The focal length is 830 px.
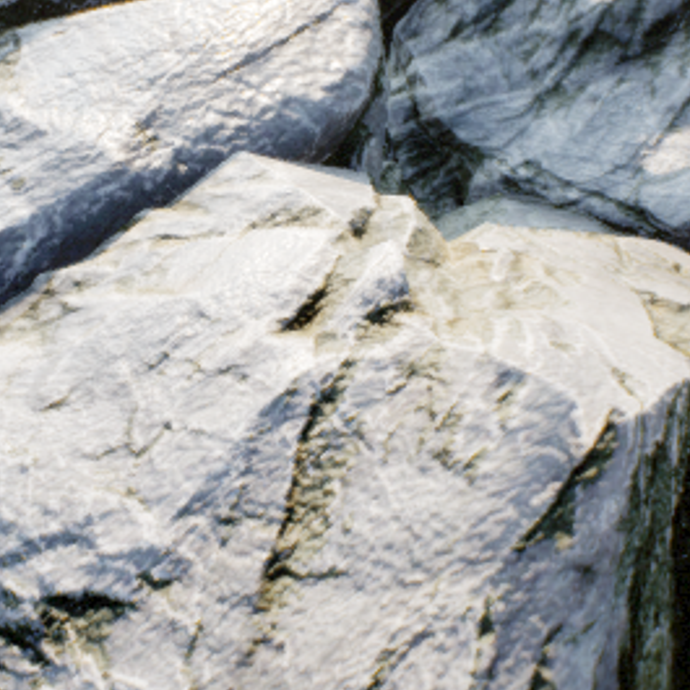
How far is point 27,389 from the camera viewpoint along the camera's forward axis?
4.15 m

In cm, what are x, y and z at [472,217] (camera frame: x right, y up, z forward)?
(99, 106, 697)

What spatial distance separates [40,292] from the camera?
5031mm

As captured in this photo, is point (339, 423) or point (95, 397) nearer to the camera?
point (339, 423)

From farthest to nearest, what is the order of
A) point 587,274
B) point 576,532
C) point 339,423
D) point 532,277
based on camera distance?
point 587,274 > point 532,277 > point 339,423 > point 576,532

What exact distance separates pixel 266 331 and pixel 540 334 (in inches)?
44.7

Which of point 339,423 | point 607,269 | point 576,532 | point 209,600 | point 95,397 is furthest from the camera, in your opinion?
point 607,269

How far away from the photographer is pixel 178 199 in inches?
209

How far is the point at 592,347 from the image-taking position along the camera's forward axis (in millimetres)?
3730

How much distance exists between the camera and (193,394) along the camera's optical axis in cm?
375

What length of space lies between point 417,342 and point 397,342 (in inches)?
3.4

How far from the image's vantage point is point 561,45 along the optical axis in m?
7.79

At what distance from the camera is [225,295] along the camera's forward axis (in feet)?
13.4

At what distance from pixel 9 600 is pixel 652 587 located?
2.40m

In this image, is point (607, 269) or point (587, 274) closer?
point (587, 274)

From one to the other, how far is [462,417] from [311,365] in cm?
65

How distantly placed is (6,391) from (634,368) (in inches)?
115

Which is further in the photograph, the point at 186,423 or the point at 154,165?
the point at 154,165

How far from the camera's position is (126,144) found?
548 centimetres

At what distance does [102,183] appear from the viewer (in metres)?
5.26

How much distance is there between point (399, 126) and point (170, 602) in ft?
20.1

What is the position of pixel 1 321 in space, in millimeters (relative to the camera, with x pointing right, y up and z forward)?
(-2125, 131, 4927)

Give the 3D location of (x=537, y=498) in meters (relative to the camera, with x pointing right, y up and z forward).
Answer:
(0.59, -0.47, 3.04)
